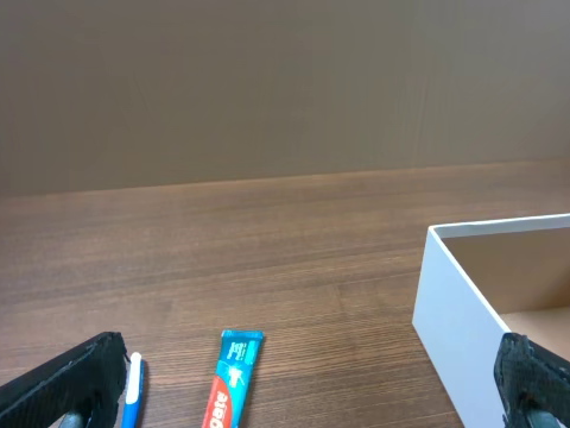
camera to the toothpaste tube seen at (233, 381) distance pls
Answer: roughly 27.9 centimeters
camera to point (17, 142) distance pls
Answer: roughly 56.8 centimeters
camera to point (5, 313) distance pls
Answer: roughly 37.9 centimeters
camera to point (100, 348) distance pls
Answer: roughly 8.8 centimeters
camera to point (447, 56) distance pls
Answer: roughly 54.7 centimeters
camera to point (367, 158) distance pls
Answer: roughly 62.1 centimeters
